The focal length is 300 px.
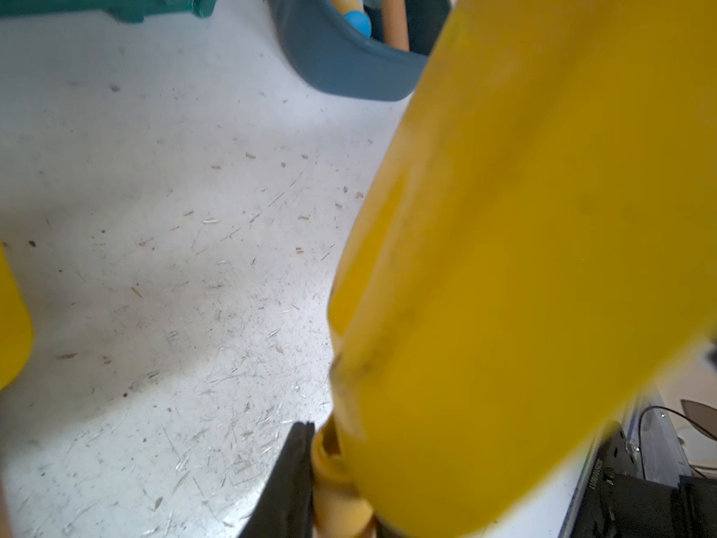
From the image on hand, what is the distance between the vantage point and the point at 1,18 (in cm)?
14.1

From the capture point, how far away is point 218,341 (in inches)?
6.71

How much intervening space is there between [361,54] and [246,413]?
0.774 feet

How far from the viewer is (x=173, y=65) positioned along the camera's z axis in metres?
0.19

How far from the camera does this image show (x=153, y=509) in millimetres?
139

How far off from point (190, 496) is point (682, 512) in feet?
1.42

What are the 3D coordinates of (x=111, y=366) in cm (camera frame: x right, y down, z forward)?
(-12.1, 4.5, 14.1)

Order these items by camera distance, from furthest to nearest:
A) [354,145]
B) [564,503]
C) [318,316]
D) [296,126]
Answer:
[564,503], [354,145], [296,126], [318,316]

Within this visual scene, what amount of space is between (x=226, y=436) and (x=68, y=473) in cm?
6.6

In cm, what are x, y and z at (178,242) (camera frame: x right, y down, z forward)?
(-10.5, -1.4, 16.8)

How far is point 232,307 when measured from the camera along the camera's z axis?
17.9cm

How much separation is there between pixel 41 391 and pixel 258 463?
108 mm

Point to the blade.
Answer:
(544, 233)

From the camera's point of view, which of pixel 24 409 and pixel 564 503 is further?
pixel 564 503

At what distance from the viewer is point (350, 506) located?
6.8cm

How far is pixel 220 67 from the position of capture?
0.21 metres

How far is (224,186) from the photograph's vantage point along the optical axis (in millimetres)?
191

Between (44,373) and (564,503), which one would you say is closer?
(44,373)
